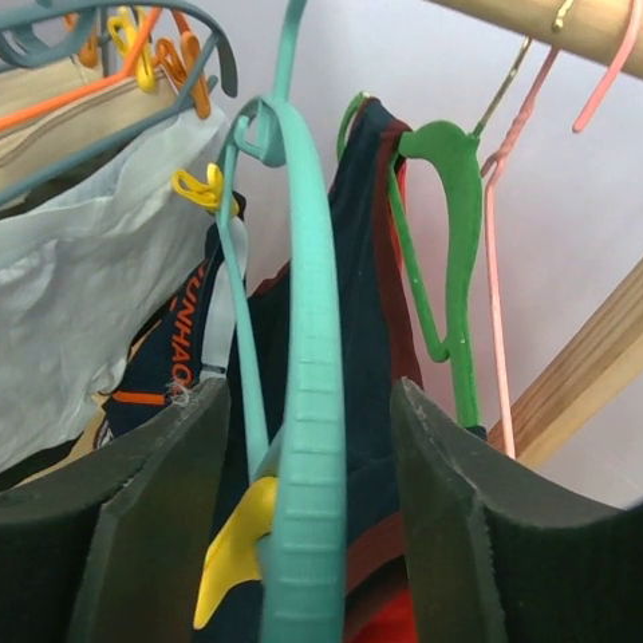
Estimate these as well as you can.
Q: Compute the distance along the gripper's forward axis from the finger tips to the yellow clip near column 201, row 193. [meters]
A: 0.262 m
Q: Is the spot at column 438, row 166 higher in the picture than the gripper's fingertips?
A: yes
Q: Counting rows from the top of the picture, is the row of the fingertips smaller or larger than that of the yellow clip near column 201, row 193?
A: larger
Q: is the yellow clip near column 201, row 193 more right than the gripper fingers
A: no
